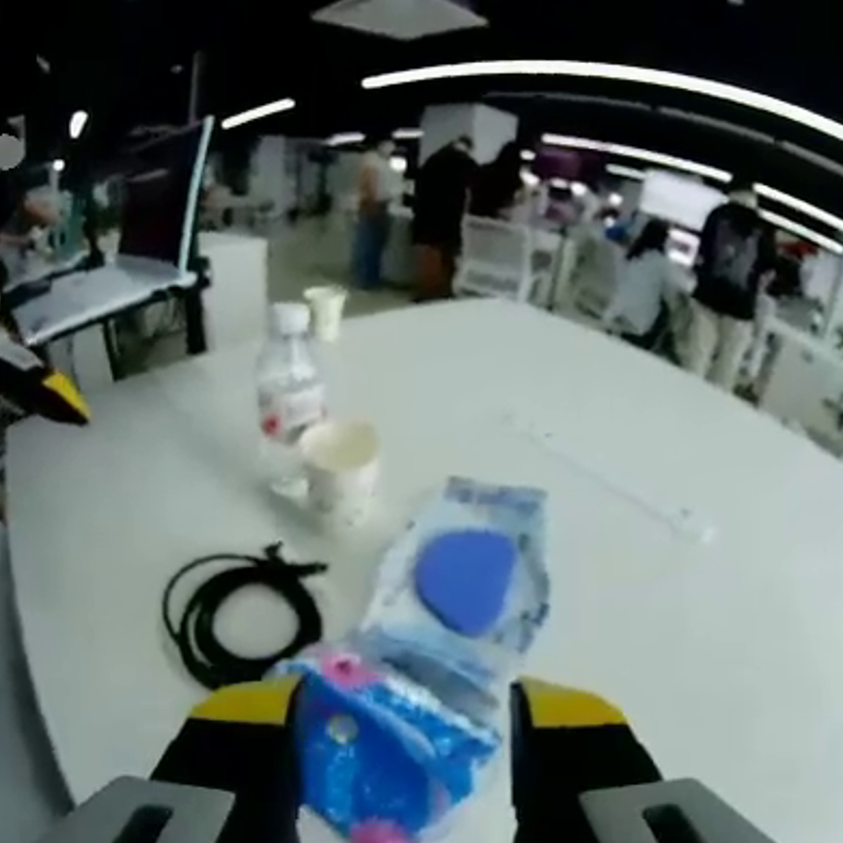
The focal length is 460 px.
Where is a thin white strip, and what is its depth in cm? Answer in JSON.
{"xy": [279, 106], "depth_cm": 377.2}
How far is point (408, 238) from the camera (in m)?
3.453
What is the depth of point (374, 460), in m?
0.347
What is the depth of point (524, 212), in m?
2.830
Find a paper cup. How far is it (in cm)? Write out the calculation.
Position in the image: (341, 451)
Edge pixels: (339, 421), (339, 527)
Span in the image = 527 - 421 = 106 px
True span ≈ 8.9 cm
Depth = focal length · true span / span in the image = 460 · 8.9 / 106 = 38.6 cm
